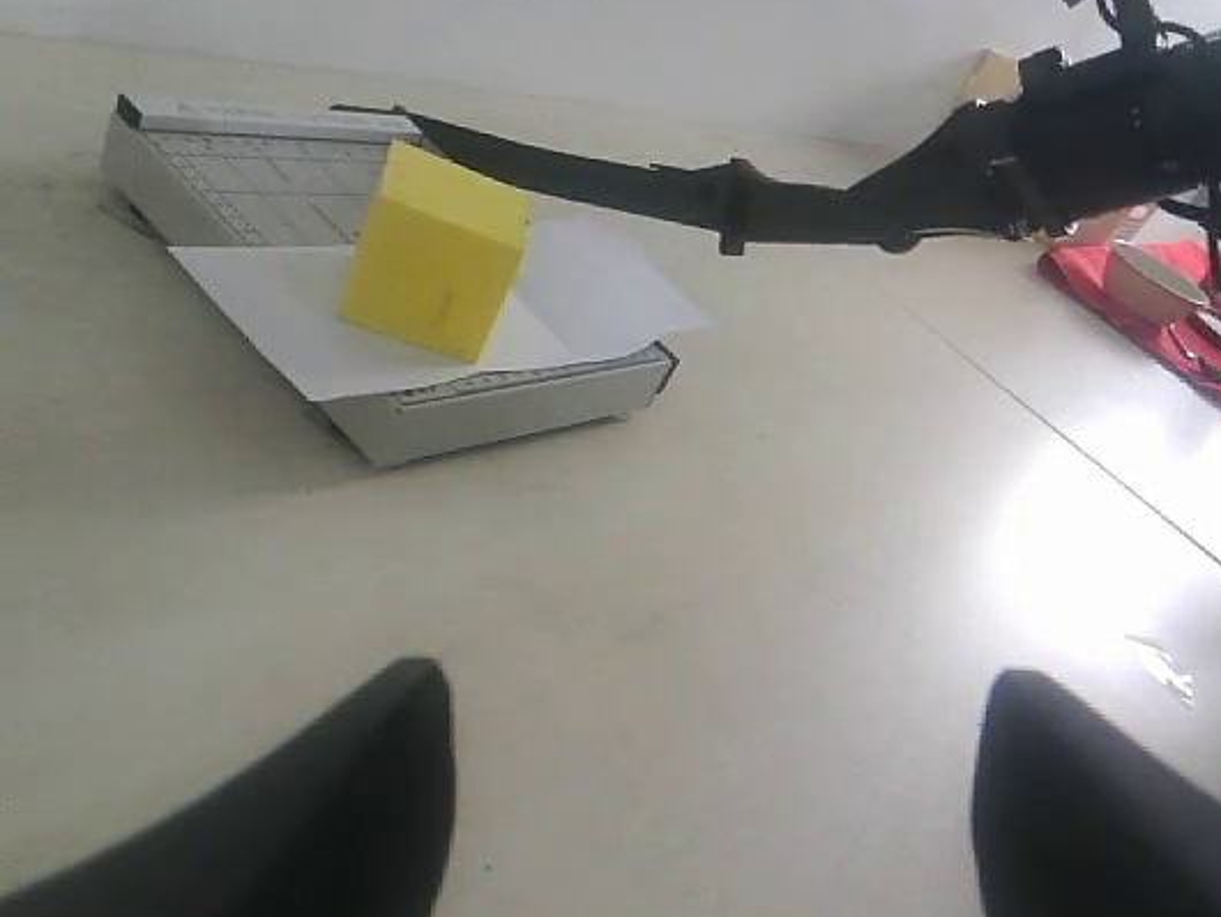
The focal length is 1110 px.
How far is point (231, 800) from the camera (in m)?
0.085
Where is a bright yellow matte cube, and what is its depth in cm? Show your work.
Pixel: (443, 243)
Endpoints: (408, 340), (468, 171)
Size in pixels = √((468 − 408)² + (340 − 171)²) = 179 px
Actual size ≈ 7.9 cm
Distance = focal length × actual size / size in pixels = 1110 × 7.9 / 179 = 49.0 cm
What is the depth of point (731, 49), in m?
1.023
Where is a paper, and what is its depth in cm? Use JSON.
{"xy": [586, 305], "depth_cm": 56.9}
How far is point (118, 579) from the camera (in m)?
0.365
